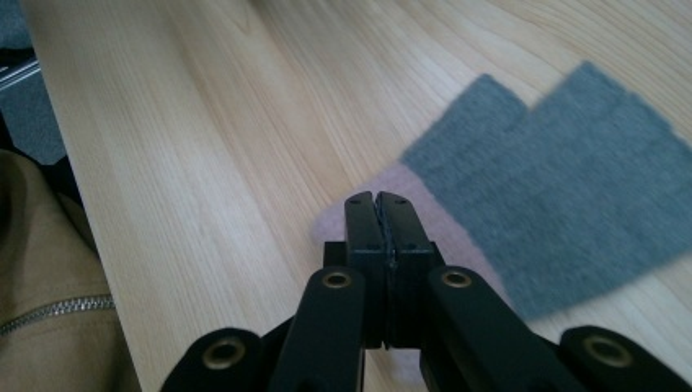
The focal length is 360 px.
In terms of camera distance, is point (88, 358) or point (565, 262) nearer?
point (565, 262)

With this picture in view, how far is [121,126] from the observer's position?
0.20 metres

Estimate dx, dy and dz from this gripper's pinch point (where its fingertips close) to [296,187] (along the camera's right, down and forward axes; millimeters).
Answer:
(-33, -11, 64)

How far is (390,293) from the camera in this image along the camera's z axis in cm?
7.6

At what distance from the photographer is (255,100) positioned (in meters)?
0.20

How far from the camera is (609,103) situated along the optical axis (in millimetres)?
165

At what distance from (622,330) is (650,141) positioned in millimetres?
84

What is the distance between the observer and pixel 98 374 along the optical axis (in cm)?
18.1

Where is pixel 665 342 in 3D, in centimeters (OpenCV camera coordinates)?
(12.4, 5.7, 13.7)

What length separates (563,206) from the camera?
0.15 meters

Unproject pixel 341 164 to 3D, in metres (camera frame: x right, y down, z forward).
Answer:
(-0.002, -0.016, 0.177)

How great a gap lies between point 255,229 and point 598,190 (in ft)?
0.51

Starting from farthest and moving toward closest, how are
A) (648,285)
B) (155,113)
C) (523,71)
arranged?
1. (155,113)
2. (523,71)
3. (648,285)

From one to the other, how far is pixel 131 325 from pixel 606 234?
21.5 centimetres

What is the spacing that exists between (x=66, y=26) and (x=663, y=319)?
0.36 m

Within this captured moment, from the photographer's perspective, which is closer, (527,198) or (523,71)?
(527,198)

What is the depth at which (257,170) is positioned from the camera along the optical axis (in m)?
0.18

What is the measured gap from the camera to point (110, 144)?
0.20m

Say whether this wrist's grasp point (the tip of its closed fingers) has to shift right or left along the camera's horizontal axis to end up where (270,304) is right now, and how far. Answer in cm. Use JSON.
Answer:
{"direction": "left", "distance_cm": 4.3}

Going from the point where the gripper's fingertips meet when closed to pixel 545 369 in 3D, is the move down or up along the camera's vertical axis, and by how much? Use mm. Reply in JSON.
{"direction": "down", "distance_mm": 17}

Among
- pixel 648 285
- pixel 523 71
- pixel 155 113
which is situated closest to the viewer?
pixel 648 285

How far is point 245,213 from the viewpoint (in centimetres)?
17.6

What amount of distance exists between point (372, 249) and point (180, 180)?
146mm

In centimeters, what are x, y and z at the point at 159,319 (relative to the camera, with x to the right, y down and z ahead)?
(-8.7, 5.8, 16.6)

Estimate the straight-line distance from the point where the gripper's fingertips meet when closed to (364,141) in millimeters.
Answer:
75

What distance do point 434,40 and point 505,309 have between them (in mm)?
170
